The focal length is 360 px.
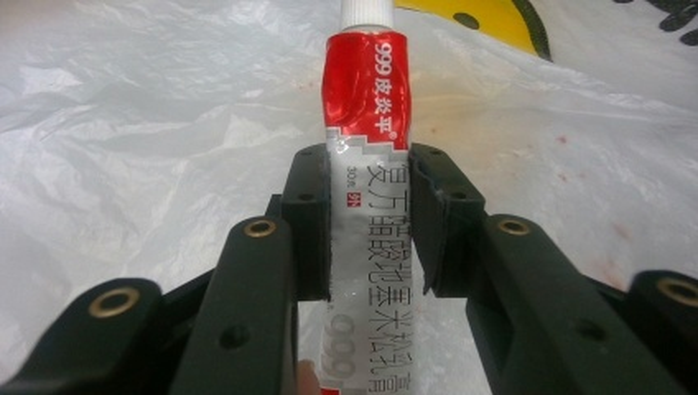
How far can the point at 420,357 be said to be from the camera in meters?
0.135

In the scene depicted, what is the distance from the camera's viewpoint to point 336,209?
0.322 ft

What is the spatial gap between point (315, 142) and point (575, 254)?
0.134 meters

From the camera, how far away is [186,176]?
0.169 m

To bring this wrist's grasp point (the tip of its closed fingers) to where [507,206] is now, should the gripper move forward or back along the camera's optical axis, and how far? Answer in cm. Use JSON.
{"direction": "forward", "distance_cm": 6.5}

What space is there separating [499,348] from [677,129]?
0.219 meters

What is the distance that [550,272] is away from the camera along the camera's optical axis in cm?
6.3

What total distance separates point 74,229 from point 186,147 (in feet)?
0.195

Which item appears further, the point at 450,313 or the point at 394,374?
the point at 450,313

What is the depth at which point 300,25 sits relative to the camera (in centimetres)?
22.9

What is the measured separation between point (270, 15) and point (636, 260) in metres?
0.244

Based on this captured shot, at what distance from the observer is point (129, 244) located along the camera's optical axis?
0.501 feet

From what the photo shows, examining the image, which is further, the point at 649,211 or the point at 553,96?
the point at 553,96

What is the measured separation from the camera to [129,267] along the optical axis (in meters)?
0.148

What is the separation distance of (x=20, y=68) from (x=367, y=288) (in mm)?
258

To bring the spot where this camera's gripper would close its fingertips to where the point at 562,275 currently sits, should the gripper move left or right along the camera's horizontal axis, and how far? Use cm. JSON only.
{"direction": "right", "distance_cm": 3.2}

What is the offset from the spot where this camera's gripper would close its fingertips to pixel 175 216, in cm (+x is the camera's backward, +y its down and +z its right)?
(-5.2, 1.3, -8.3)

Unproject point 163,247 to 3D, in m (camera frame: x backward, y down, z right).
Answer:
(-0.153, 0.021, -0.080)

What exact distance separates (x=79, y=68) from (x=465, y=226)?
0.241 m

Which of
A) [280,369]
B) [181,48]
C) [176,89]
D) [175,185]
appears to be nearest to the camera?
[280,369]

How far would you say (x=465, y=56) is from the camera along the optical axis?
0.713ft

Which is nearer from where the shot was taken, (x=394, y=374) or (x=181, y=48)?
(x=394, y=374)

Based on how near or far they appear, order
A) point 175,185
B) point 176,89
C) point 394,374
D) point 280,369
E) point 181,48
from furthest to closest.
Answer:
point 181,48, point 176,89, point 175,185, point 394,374, point 280,369

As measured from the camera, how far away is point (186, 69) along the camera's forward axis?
7.77 inches

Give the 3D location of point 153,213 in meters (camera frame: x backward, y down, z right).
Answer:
(-0.160, 0.007, -0.088)

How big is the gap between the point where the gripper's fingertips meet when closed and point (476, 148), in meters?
0.107

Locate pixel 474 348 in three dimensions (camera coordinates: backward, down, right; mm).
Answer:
(-137, 58, 48)
